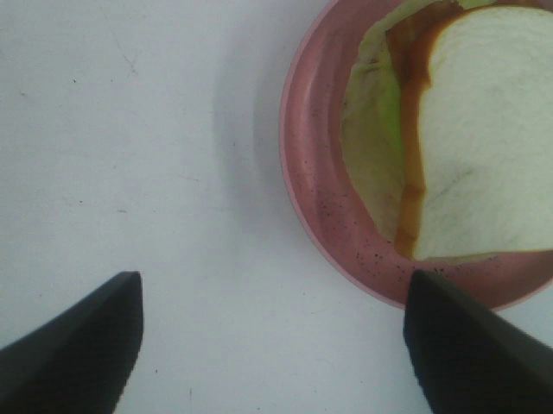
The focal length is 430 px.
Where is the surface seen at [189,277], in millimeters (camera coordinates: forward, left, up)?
(257, 52, -52)

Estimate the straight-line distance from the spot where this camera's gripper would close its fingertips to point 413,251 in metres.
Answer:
0.129

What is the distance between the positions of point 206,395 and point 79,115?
0.180m

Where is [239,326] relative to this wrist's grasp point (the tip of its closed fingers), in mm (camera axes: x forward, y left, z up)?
(143, 23, -52)

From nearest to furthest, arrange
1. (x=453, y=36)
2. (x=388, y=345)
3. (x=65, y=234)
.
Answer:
(x=453, y=36), (x=65, y=234), (x=388, y=345)

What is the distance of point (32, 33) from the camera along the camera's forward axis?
9.28 inches

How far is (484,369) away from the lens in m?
0.084

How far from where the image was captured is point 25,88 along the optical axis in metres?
0.237

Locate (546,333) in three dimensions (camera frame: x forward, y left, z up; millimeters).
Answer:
(299, -185, -98)

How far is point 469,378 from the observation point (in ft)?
0.293

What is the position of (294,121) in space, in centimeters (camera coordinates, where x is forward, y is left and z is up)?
(25.2, -1.0, 4.1)

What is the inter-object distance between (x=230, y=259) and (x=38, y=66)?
151 millimetres

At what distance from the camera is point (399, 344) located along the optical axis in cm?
28.1

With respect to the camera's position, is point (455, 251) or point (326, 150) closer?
point (455, 251)

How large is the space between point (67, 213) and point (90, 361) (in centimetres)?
17.8

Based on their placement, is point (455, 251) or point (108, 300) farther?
point (455, 251)

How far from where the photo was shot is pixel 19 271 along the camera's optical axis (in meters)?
0.242

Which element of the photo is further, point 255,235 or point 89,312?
point 255,235

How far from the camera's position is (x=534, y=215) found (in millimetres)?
237

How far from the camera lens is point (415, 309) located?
115 mm

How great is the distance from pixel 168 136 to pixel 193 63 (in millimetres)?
45

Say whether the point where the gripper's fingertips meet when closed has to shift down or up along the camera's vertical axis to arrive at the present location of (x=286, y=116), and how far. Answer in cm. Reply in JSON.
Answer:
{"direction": "up", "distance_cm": 7.2}

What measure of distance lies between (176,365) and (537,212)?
0.729ft

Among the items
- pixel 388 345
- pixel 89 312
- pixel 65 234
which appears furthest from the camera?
pixel 388 345

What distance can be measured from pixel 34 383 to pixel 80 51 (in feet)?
0.707

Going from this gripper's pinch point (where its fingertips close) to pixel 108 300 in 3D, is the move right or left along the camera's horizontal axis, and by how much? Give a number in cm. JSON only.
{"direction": "left", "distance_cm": 3.7}

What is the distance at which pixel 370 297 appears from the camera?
276 mm
